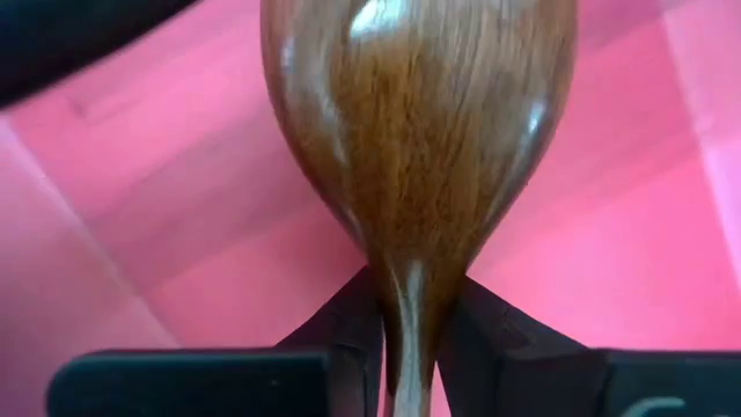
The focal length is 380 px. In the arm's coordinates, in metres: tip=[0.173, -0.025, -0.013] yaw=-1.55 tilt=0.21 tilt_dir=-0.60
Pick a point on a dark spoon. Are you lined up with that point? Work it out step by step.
Dark spoon: at (418, 151)
Spot straight below the gripper: (404, 272)
Gap right in the picture ≈ -0.005 m (measured in the arm's xy plane; from this camera angle, the point appears right of the landing spot)
Gap up in the picture ≈ 0.037 m
Picture right, in the arm's axes = (cos(yaw), sin(yaw)) = (cos(-1.55), sin(-1.55)) = (0.021, -1.000)
Picture up, in the arm's axes = (-sin(yaw), cos(yaw)) = (1.000, 0.021)
Move = gap right * picture right + gap up * picture up = -0.005 * (0.021, -1.000) + 0.037 * (1.000, 0.021) = (0.037, 0.006) m
Target = tip + move = (0.173, -0.025) + (0.037, 0.006) = (0.210, -0.019) m
Distance to move = sqrt(0.037^2 + 0.006^2) = 0.037 m
Lined up (within 0.02 m)? 0.037 >= 0.02, so no
